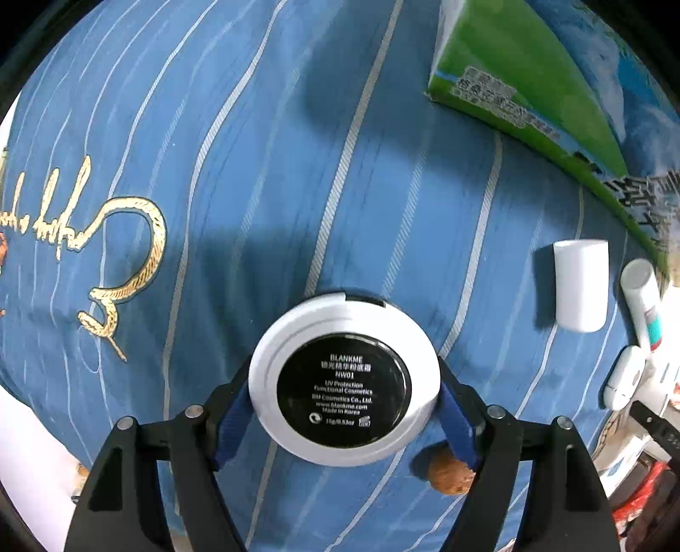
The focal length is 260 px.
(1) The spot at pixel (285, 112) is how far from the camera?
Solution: That's 89 millimeters.
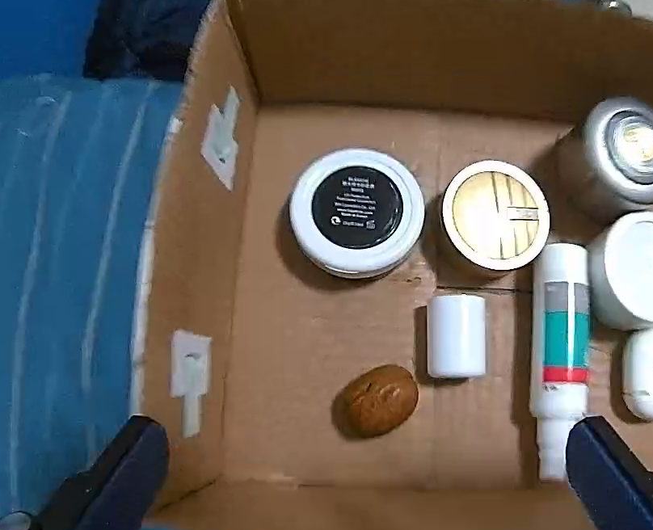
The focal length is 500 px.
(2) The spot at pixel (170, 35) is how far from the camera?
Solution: That's 621 millimeters.
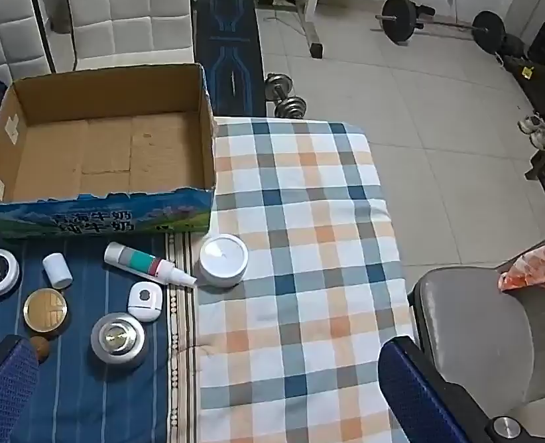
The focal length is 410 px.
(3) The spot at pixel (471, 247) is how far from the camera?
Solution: That's 1535 millimeters.
